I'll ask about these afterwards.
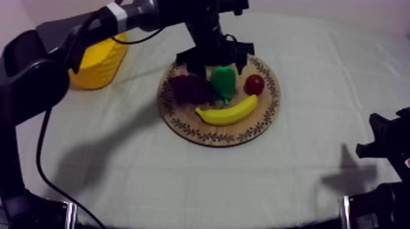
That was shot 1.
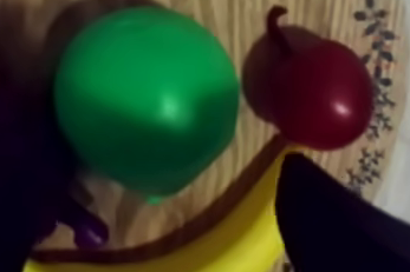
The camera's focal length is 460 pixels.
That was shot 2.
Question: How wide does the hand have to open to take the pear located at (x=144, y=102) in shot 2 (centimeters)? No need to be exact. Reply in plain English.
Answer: Probably around 7 centimetres.

